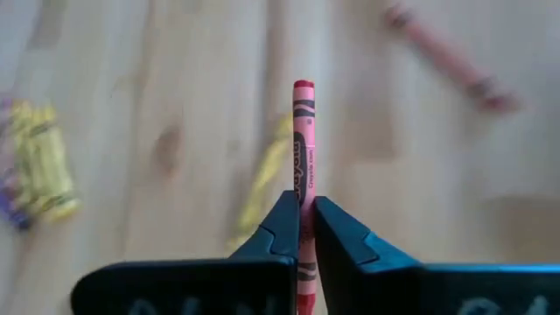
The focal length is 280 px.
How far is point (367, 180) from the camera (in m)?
0.163
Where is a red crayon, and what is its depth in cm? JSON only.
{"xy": [477, 83], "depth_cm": 16.2}
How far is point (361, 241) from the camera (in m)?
0.070
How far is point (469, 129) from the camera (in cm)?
15.8
